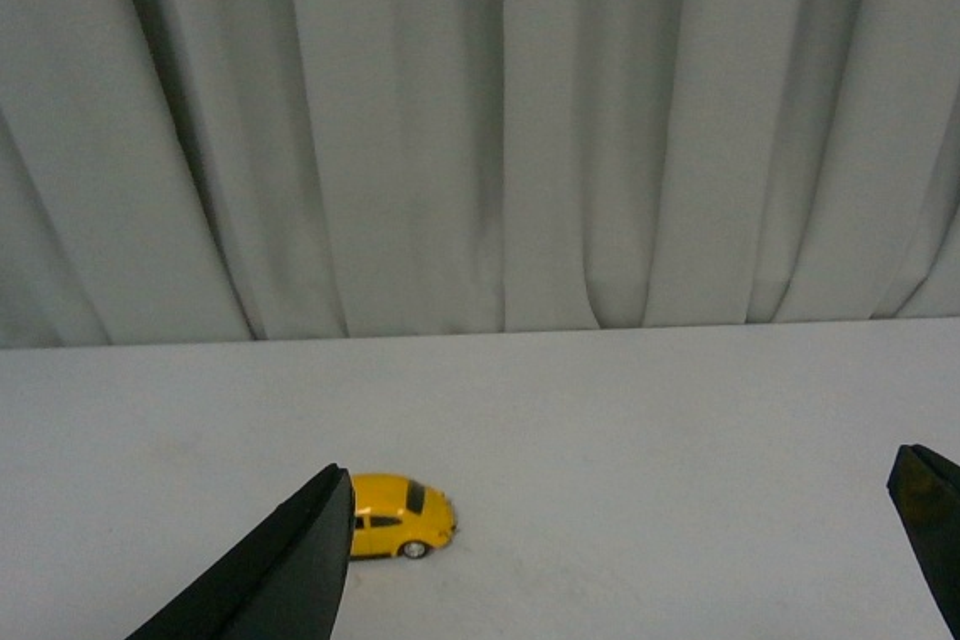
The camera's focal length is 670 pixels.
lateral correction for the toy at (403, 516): left
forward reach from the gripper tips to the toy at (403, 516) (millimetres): 193
